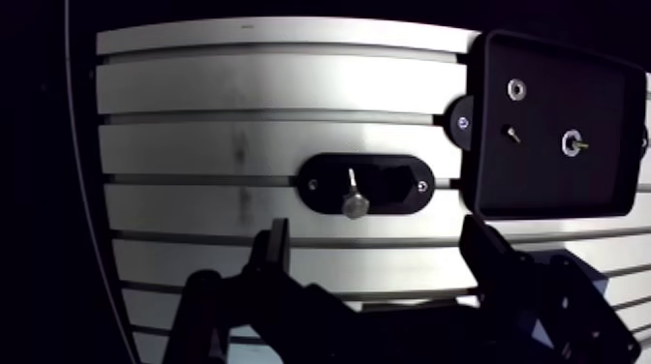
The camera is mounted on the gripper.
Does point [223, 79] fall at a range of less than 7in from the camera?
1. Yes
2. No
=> 2
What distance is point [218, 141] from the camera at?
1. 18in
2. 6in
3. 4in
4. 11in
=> 4
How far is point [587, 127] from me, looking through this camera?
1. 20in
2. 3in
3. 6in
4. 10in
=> 4
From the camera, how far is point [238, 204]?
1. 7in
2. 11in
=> 2
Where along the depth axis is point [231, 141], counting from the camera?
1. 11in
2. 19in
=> 1
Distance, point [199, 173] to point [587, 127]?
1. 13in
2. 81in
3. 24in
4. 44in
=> 1
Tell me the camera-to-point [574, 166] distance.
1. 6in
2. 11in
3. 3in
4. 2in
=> 2
